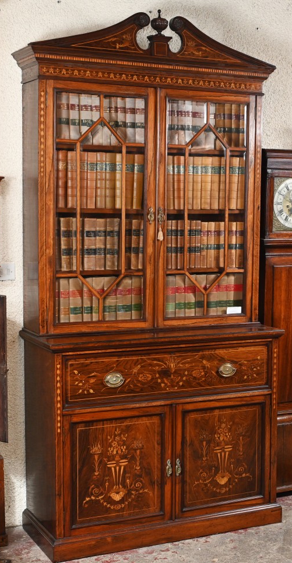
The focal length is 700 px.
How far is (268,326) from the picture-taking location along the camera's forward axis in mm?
3971

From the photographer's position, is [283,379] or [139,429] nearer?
[139,429]

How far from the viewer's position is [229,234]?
12.2 feet

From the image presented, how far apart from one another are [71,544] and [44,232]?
4.87 ft

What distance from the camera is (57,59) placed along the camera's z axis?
10.6ft

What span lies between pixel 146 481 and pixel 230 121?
6.23 feet

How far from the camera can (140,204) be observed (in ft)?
11.5

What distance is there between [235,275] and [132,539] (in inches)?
57.2

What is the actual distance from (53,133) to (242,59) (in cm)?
109

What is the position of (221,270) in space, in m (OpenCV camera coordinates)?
(0.40, -0.06, 3.72)

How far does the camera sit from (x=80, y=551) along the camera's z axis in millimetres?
3323

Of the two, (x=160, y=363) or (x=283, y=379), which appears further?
(x=283, y=379)

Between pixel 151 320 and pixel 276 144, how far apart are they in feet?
4.83

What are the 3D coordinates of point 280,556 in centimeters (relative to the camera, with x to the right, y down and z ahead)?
(65, 133, 337)

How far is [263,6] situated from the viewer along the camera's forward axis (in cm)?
416

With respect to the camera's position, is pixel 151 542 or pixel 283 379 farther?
pixel 283 379

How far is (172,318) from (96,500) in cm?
98

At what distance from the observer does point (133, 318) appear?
355cm

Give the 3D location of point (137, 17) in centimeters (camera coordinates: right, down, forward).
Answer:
(-4, -129, 340)

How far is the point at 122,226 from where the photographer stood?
3486 mm

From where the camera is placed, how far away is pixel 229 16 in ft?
13.4
